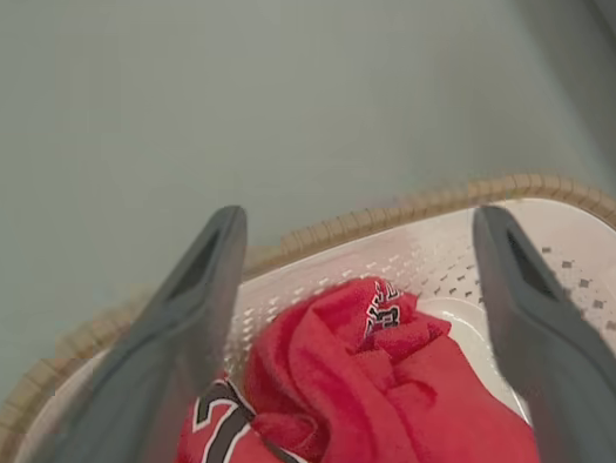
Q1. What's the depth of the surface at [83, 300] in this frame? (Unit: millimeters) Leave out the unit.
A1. 350

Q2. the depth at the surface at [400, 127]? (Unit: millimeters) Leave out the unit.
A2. 424

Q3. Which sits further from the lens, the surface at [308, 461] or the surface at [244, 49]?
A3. surface at [244, 49]

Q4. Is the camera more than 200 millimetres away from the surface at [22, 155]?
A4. yep

